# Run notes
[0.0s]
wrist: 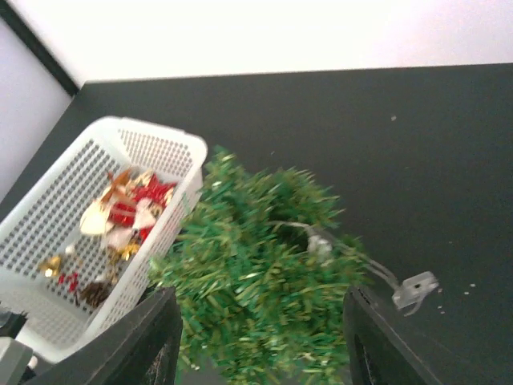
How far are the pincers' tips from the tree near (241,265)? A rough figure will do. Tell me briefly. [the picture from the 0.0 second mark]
The tree near (241,265) is 111 millimetres away.

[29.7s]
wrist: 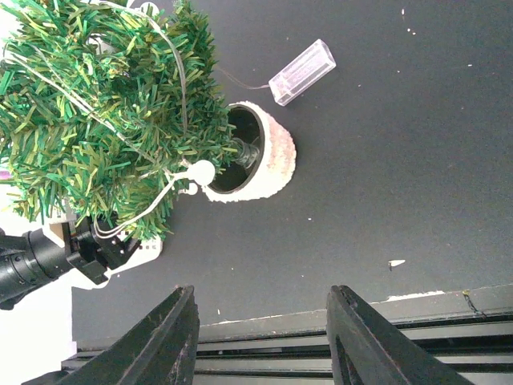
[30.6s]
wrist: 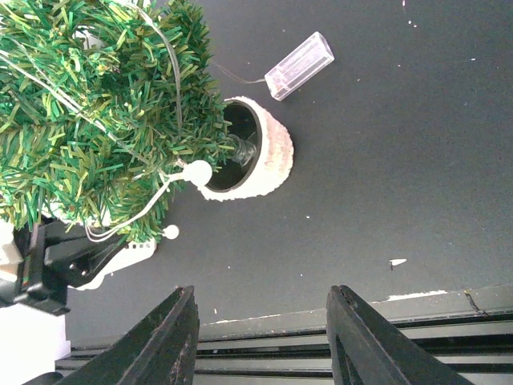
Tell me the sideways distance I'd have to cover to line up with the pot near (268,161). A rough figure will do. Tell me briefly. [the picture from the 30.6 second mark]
8 millimetres to the right, more or less.

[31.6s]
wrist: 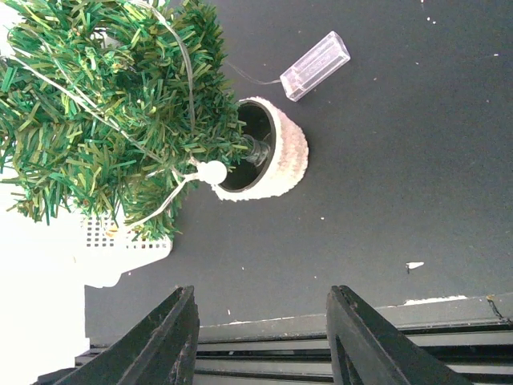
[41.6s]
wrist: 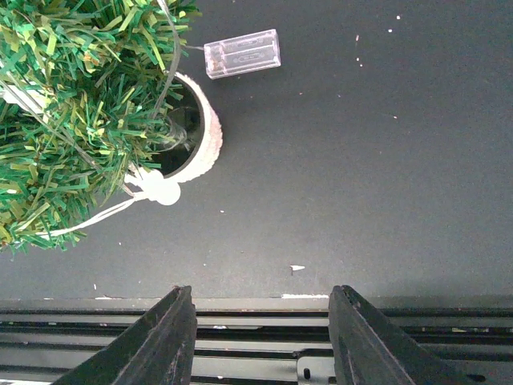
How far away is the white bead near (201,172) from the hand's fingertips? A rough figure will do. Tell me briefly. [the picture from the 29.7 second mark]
Approximately 131 millimetres.

